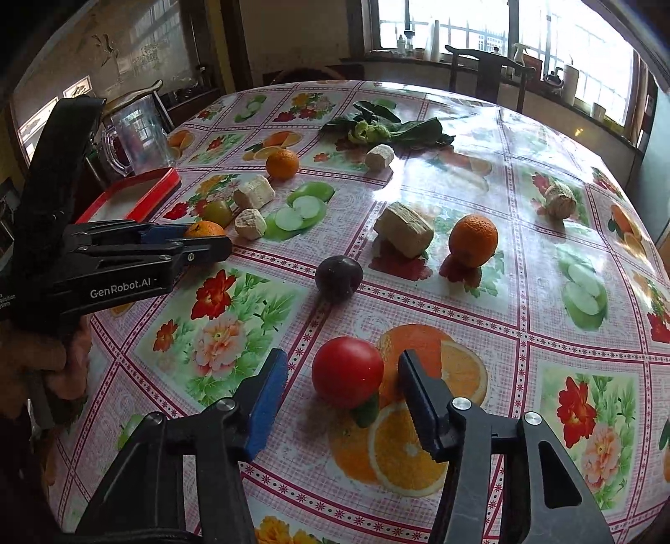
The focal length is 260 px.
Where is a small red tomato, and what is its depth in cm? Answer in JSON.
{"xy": [347, 367], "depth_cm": 10.1}
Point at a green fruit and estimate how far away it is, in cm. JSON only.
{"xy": [217, 212], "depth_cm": 19.3}
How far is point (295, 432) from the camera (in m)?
0.108
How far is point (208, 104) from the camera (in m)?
1.107
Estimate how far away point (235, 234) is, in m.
0.201
